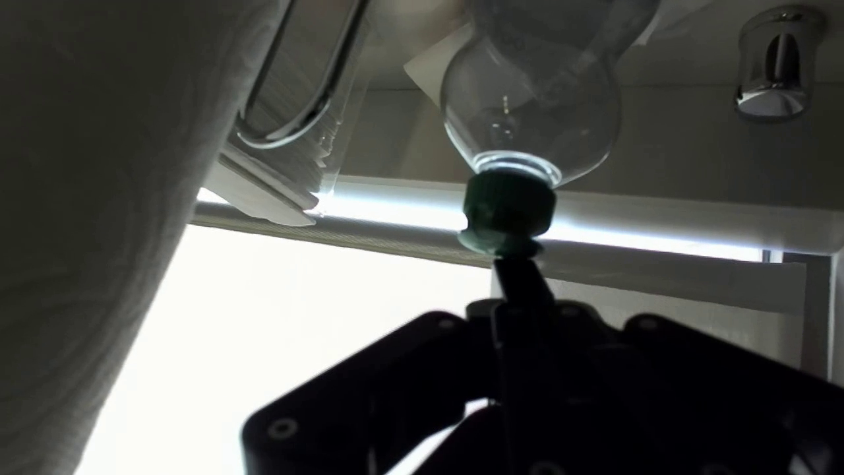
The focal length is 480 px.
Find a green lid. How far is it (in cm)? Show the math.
Pixel: (507, 210)
Endpoints: (463, 206), (550, 223)
Size in pixels = √((550 − 463)² + (223 − 206)²) = 89 px
Physical size ≈ 2.9 cm
Distance = focal length × physical size / size in pixels = 480 × 2.9 / 89 = 15.6 cm
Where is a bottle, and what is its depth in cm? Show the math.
Pixel: (530, 105)
Endpoints: (442, 86), (614, 140)
Size in pixels = √((614 − 442)² + (140 − 86)²) = 180 px
Physical size ≈ 6.2 cm
Distance = focal length × physical size / size in pixels = 480 × 6.2 / 180 = 16.5 cm
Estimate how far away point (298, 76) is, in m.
0.35
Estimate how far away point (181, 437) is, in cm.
61.0
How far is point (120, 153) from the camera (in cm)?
8.5
